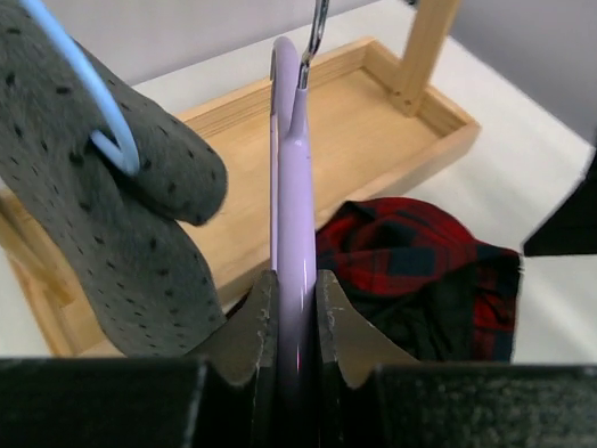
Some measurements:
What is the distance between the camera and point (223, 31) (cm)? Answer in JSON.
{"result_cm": 70.4}
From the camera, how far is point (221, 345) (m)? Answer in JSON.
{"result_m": 0.086}
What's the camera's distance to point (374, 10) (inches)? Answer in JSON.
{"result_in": 32.5}
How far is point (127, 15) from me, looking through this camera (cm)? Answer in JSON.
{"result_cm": 59.5}
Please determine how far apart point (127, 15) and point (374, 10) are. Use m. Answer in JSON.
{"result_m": 0.451}
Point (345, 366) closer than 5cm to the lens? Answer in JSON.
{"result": false}
